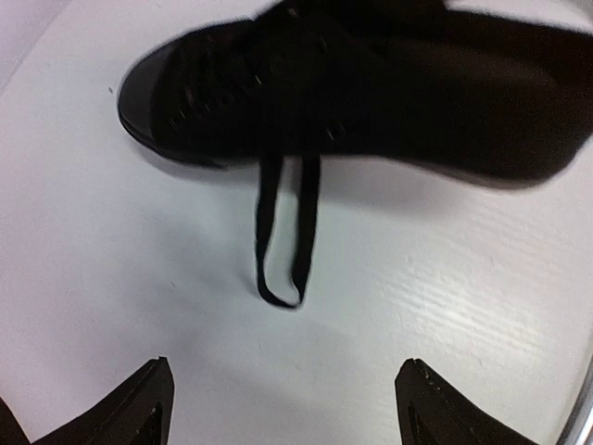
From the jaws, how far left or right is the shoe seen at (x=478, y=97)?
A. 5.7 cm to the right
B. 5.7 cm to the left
A

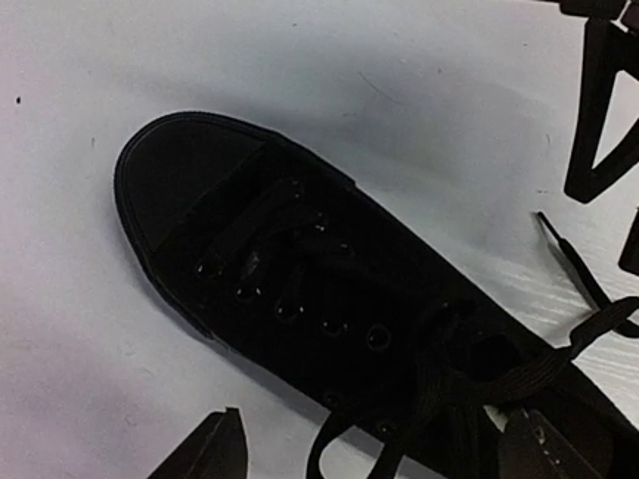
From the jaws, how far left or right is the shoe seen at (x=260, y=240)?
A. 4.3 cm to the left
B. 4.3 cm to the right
A

